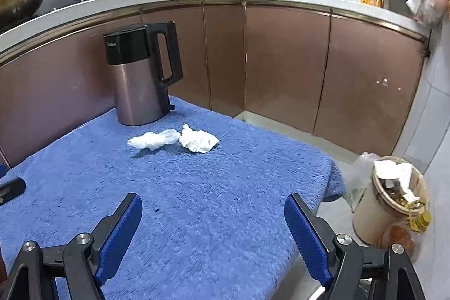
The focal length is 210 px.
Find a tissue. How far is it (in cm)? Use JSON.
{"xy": [200, 141], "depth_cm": 40.0}
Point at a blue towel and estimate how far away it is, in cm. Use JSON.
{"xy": [211, 251], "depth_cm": 23.7}
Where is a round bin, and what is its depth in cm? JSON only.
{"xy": [377, 209], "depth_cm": 50.8}
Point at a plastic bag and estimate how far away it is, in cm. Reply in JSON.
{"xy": [358, 178], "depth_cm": 70.5}
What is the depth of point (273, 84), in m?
1.038
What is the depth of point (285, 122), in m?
1.109
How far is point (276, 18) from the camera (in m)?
0.838
